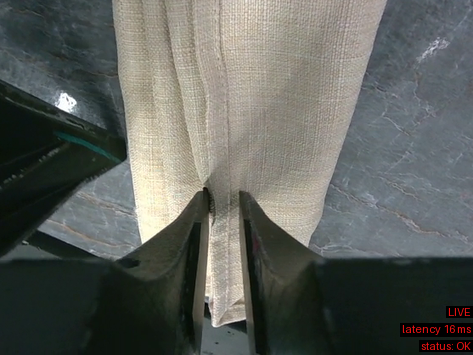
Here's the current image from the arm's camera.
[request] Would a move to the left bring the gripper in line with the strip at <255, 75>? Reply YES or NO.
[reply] NO
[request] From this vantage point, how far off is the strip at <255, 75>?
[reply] 12.4 cm
